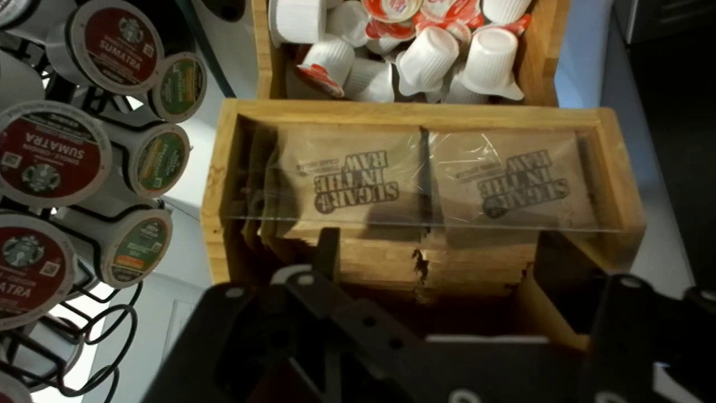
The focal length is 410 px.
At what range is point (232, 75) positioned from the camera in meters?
0.329

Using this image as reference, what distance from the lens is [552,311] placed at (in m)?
0.214

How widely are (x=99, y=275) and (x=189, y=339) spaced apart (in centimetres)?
16.1

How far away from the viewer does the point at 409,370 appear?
2.97 inches

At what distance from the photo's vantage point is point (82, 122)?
19.9cm

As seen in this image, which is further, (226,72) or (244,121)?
(226,72)

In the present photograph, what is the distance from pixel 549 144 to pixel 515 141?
0.015 metres

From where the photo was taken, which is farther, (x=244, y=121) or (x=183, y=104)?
(x=183, y=104)

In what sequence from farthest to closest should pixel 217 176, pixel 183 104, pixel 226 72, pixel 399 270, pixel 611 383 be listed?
pixel 226 72, pixel 183 104, pixel 399 270, pixel 217 176, pixel 611 383

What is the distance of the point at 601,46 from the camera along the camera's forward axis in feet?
1.009

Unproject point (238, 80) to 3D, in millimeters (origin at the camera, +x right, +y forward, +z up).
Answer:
(-100, 336, 100)

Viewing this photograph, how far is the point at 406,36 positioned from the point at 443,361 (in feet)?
0.731

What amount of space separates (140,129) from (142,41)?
0.164 ft

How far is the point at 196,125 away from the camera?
1.334 ft

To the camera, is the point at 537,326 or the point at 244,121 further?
the point at 537,326

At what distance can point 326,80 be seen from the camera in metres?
0.251

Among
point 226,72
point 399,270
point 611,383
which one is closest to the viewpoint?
point 611,383

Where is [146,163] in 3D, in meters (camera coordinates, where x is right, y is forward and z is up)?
(-0.130, 0.249, 0.024)

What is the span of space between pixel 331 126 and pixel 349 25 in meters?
0.108

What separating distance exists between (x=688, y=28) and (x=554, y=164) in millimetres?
166

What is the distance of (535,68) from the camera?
0.238m

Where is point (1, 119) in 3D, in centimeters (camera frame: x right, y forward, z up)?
(-15.6, 17.9, 3.6)

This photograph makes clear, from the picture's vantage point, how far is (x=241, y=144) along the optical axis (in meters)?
0.176
